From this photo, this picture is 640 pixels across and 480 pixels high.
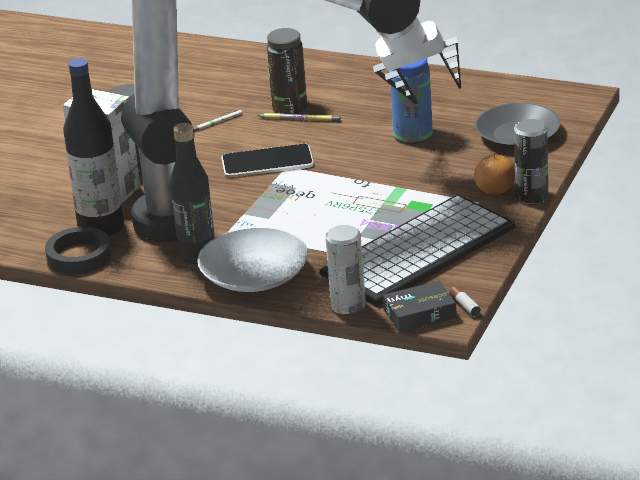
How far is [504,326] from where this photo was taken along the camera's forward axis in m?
5.106

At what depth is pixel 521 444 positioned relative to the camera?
4749 millimetres

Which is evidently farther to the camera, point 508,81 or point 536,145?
point 508,81

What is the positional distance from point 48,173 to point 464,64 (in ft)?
7.608

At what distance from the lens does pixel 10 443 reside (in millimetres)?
4871

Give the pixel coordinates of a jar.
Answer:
(286, 71)

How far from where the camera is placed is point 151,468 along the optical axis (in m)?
4.766

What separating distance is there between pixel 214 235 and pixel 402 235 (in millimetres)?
298

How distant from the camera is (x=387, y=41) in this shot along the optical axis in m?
3.751

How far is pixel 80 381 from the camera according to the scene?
16.540ft

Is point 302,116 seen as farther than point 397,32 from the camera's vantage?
Yes

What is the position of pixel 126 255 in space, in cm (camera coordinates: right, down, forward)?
(-30.9, 2.5, 375.7)

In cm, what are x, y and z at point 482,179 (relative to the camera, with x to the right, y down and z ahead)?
(26.3, -9.8, 380.5)

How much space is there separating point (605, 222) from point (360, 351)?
0.736 meters

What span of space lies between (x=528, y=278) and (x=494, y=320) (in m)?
0.180

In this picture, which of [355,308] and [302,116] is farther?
[302,116]

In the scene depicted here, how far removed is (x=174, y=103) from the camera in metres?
3.693

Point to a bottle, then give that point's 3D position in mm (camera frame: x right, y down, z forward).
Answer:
(190,197), at (-201, -66, 3656)

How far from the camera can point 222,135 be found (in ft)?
13.332
